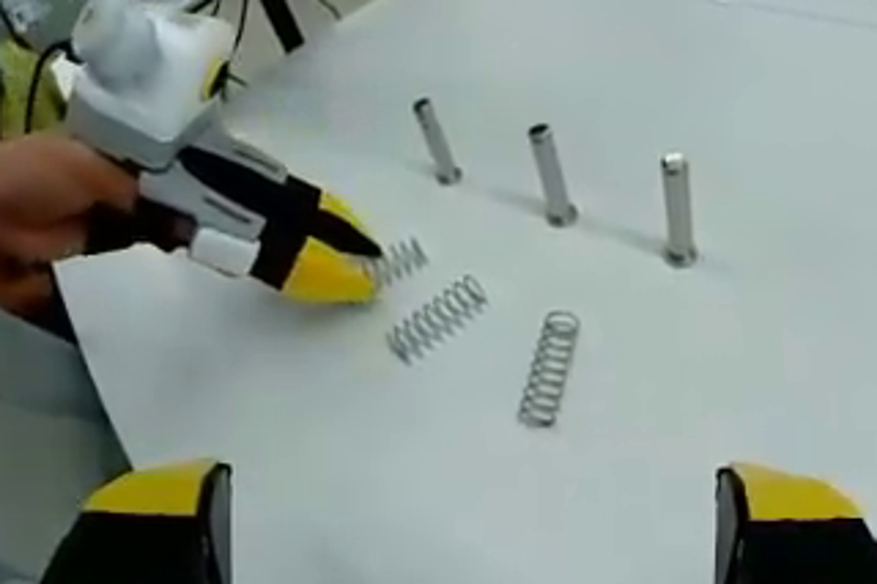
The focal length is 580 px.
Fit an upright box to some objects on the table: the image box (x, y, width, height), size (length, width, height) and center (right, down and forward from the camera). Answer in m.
- metal cylindrical pin: [660, 154, 39, 112], [0.014, 0.006, 0.057], [0.109, -0.032, 0.246] m

